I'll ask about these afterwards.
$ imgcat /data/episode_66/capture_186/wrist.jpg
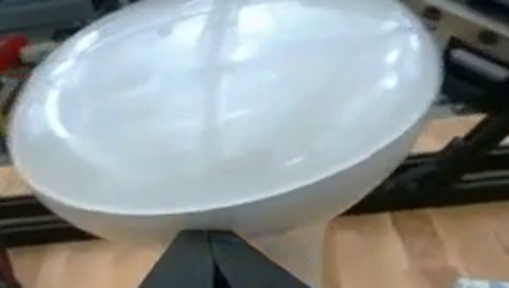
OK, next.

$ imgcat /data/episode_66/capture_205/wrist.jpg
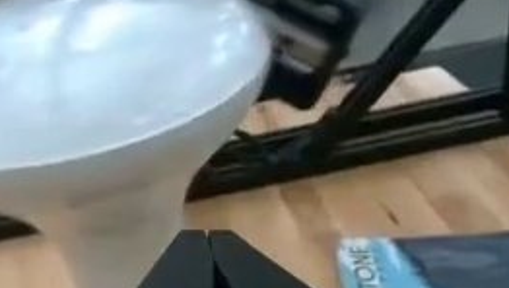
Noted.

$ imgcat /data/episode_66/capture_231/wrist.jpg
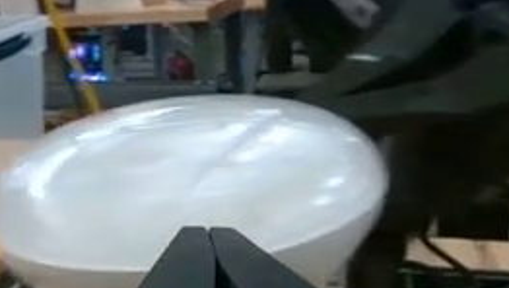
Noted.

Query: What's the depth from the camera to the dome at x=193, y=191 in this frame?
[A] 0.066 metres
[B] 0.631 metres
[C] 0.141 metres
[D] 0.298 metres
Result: C
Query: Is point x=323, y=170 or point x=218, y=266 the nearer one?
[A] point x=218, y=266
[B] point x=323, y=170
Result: A
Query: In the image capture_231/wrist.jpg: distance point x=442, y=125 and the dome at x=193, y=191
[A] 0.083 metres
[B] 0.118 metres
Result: B
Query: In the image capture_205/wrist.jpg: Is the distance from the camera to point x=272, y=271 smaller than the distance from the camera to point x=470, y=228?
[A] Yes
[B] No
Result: A
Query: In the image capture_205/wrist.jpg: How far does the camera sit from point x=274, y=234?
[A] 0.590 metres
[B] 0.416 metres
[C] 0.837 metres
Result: A
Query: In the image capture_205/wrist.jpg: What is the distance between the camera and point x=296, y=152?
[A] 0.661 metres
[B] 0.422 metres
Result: A
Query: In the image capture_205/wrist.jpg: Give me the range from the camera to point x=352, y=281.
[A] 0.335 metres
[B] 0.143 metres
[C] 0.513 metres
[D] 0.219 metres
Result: C
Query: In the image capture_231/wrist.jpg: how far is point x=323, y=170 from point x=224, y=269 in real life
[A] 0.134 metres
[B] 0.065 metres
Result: B
